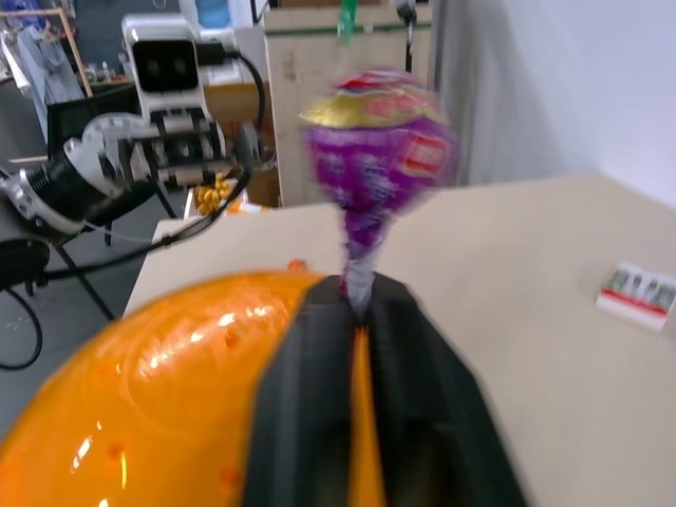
Let me know the depth of the spot at pixel 343,313.
A) 50 millimetres B) 80 millimetres
-> B) 80 millimetres
Answer this for the image: the spot at pixel 377,130 closer to the camera than the spot at pixel 136,30?
A) No B) Yes
-> B) Yes
Tell me how far into the scene the spot at pixel 427,176 sits, measured from the camera.
A) 310 millimetres B) 127 millimetres C) 199 millimetres D) 82 millimetres
-> D) 82 millimetres
Now find how far the spot at pixel 186,349 is from the spot at pixel 377,130.
A) 191 millimetres B) 101 millimetres C) 361 millimetres
-> B) 101 millimetres
From the camera, how far is the spot at pixel 186,349?
A) 140 millimetres B) 65 millimetres
-> A) 140 millimetres
In the actual world, the spot at pixel 136,30 is how far from the spot at pixel 597,297?
A) 913 millimetres B) 270 millimetres C) 496 millimetres
-> C) 496 millimetres
quick q: the spot at pixel 663,284 under 180 millimetres from the cam?
A) Yes B) No
-> B) No
